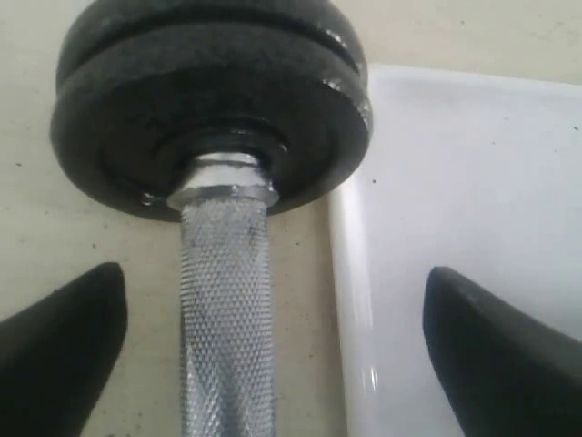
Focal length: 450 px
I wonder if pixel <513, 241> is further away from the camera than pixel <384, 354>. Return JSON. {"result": true}
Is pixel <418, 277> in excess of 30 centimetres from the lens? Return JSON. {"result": false}
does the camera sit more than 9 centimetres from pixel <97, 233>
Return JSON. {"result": true}
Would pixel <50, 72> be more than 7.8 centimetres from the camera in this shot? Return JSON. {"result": true}
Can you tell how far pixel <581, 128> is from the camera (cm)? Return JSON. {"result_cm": 21.6}
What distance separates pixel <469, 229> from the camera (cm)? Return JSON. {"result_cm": 18.6}
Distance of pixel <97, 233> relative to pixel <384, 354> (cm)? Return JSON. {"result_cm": 10.9}
